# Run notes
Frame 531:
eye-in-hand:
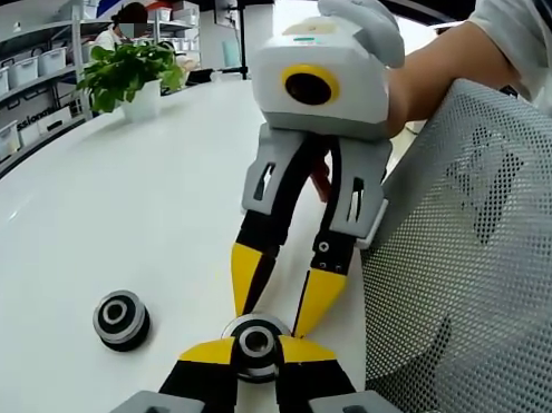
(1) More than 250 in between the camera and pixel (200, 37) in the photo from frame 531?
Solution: no
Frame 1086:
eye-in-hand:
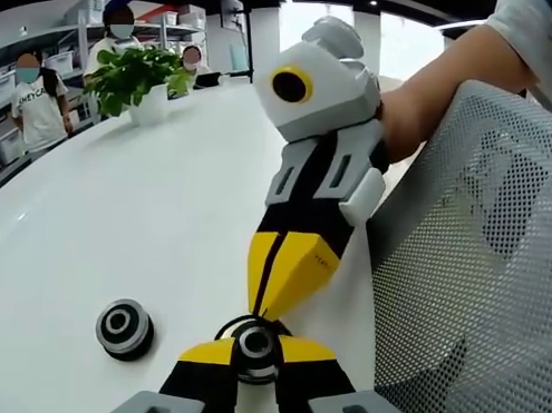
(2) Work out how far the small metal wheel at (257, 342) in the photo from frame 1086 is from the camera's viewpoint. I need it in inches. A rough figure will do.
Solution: 5
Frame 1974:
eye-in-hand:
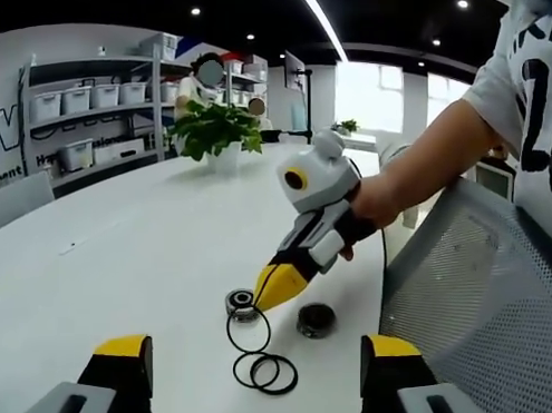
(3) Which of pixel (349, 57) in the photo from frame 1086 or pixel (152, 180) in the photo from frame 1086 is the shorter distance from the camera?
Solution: pixel (349, 57) in the photo from frame 1086
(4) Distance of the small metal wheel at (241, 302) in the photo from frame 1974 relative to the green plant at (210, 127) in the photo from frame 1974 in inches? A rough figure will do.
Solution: 29
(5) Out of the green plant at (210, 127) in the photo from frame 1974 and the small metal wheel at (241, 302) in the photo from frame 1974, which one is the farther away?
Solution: green plant
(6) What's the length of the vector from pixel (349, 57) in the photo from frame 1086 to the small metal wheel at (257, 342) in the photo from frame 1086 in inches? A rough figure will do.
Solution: 7
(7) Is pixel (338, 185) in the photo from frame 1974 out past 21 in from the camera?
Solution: no
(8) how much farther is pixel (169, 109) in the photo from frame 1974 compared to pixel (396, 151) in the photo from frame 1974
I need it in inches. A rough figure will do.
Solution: 69
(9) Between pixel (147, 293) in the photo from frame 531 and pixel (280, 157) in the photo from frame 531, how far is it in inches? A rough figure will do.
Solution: 6
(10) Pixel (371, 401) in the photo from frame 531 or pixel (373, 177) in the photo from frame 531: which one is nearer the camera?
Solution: pixel (371, 401) in the photo from frame 531
